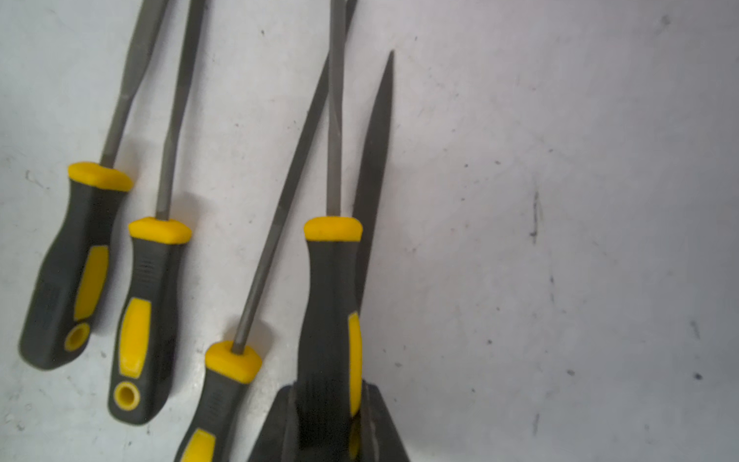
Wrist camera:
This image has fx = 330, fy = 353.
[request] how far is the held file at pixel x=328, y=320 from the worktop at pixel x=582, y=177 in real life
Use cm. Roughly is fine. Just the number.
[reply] 9
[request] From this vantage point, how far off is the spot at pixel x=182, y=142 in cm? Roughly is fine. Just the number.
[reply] 10
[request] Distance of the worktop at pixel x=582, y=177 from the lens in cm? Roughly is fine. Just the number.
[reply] 11
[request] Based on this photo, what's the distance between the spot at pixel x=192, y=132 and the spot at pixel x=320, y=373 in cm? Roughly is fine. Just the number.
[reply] 8
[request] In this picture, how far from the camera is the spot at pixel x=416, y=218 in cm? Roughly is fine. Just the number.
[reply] 11
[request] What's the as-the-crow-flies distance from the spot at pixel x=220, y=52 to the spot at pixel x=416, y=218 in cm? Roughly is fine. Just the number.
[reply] 8
